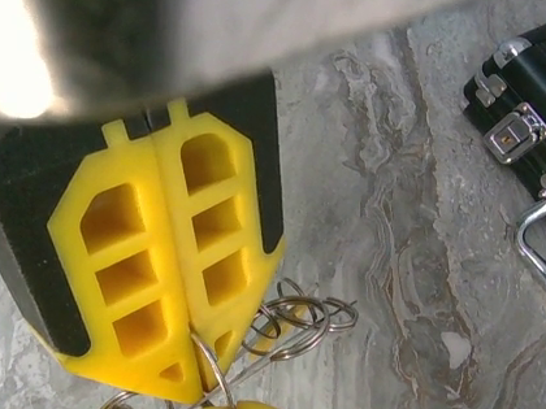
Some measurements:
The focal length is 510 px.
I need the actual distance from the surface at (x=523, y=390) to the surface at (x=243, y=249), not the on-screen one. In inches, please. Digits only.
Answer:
10.7
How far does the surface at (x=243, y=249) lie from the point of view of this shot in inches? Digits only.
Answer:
4.0
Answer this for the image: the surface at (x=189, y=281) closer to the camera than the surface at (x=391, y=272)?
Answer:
yes
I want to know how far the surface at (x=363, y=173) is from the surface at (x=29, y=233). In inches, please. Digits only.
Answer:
11.6
